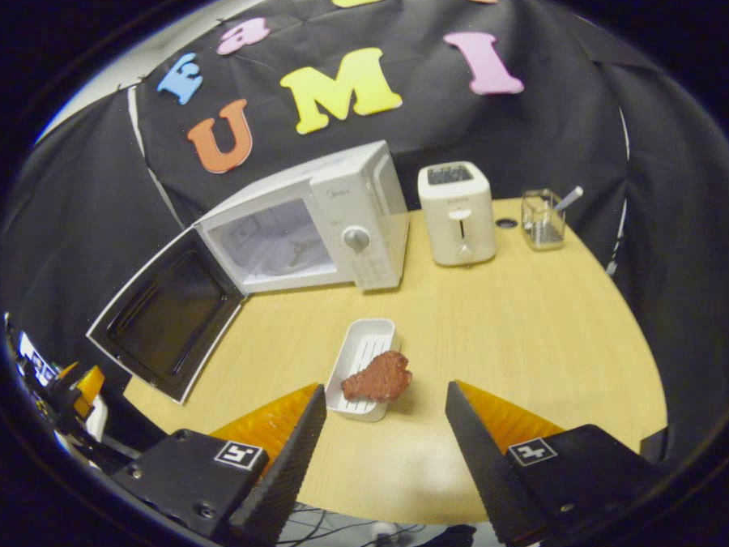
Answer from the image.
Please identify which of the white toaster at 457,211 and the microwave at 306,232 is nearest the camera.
the white toaster
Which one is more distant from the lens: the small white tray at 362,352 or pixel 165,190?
pixel 165,190
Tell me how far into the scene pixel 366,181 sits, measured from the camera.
36.3 cm
